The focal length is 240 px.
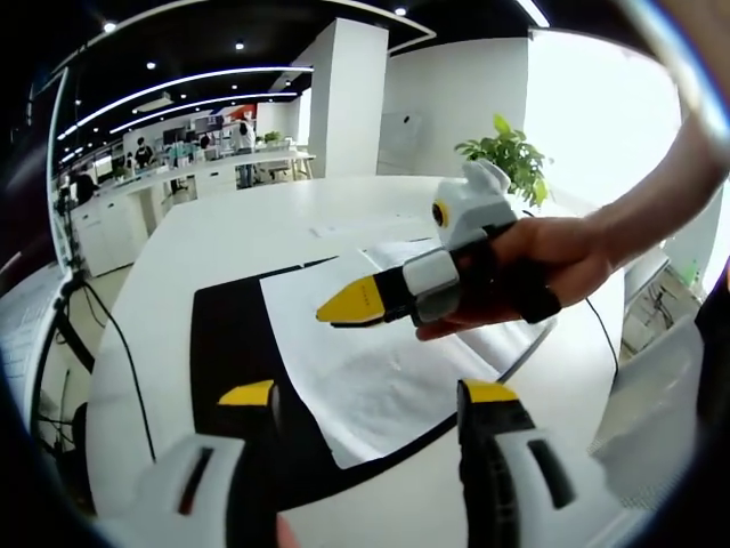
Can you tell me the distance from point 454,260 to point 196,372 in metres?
0.273

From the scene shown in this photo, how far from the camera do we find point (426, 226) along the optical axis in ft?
1.904

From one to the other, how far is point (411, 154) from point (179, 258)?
328.3cm

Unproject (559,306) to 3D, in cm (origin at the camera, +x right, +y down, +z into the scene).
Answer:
(14.8, 2.5, 14.2)

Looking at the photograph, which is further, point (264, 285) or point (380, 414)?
point (264, 285)

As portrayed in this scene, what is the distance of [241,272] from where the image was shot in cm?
36.0

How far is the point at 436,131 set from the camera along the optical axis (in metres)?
2.657

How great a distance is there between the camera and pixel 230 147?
11.338ft

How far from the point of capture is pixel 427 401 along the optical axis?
19.7 centimetres

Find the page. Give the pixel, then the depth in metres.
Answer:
(365, 365), 0.231 metres

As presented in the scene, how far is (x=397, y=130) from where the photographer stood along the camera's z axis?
120.75 inches

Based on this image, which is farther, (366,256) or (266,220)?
(266,220)

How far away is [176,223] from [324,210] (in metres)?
0.479

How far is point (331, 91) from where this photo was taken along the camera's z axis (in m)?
2.128

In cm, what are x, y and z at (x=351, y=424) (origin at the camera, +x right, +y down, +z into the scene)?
(-1.4, 12.9, 17.7)

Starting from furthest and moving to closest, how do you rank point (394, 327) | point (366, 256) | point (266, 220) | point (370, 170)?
point (370, 170) > point (266, 220) > point (366, 256) > point (394, 327)

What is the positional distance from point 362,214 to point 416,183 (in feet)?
1.956

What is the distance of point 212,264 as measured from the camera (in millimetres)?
377
